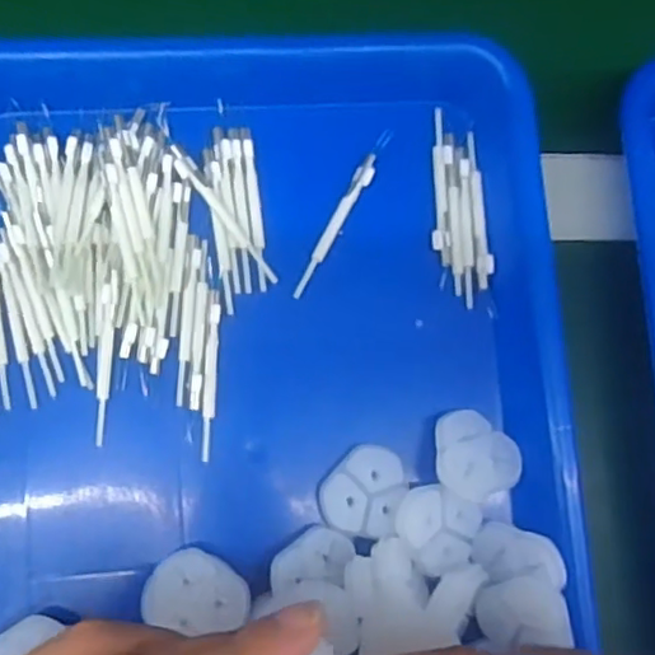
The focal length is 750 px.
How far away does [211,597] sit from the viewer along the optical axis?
280 millimetres

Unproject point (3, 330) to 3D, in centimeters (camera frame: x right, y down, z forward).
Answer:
(-13.0, 0.1, 29.4)

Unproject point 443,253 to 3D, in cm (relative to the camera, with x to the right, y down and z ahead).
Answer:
(4.9, -3.2, 32.9)

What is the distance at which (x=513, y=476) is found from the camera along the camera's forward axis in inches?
12.13

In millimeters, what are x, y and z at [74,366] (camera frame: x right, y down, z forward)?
(-102, 16, 296)

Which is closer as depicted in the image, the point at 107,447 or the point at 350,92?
the point at 107,447

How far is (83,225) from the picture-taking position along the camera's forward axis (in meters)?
0.30

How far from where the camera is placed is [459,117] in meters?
0.34

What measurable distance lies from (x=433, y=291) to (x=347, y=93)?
9.8 cm

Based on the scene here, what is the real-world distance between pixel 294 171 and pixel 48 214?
10.3cm

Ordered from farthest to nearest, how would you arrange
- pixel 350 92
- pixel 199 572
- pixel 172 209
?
pixel 350 92 → pixel 172 209 → pixel 199 572

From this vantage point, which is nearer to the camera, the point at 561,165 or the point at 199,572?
the point at 199,572

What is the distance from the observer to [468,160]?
13.14 inches

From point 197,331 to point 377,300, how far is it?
7.7 cm

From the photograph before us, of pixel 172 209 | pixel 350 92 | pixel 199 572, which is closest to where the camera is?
pixel 199 572

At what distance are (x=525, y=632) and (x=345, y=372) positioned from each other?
123mm

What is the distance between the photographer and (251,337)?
1.019 ft

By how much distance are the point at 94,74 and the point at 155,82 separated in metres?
0.03

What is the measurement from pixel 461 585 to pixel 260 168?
18.7cm

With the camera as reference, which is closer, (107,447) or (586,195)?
(107,447)

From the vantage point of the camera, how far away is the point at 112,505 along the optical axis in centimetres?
29.5

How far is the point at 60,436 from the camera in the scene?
0.970 feet

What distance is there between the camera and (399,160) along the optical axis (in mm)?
330
